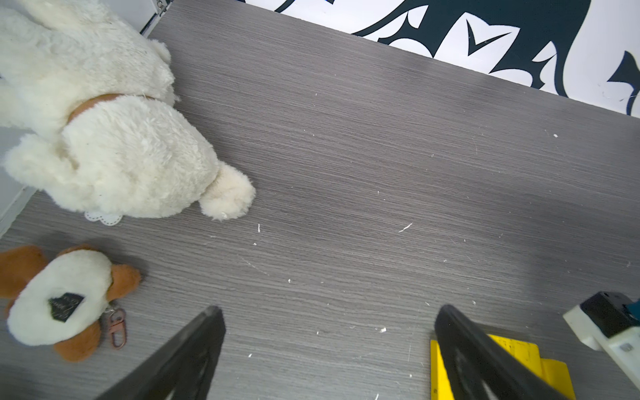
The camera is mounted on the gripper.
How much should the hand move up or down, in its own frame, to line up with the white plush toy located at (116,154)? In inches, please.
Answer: Up 1.3 inches.
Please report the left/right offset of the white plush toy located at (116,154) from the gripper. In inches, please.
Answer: Left 6.5 inches.
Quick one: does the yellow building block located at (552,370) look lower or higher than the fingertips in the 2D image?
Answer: Lower.
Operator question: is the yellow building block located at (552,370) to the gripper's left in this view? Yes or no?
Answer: No.
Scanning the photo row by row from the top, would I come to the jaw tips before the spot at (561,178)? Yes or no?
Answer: No.
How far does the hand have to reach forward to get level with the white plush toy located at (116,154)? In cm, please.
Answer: 10.9 centimetres.
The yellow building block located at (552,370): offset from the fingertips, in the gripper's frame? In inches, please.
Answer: Right 9.7 inches; down 7.1 inches; forward 2.8 inches.
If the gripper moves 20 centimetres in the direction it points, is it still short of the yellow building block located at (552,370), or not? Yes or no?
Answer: No.
